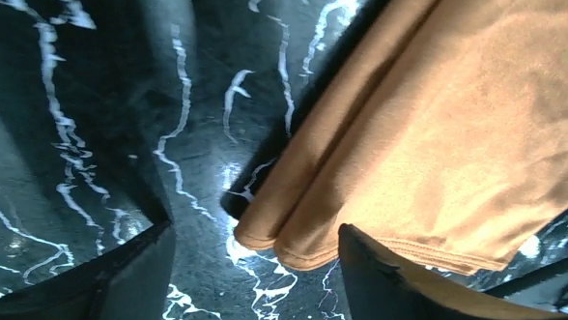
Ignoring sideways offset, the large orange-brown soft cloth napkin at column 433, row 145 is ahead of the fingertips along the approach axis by 4.0 cm.
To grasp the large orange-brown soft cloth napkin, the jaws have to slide right.
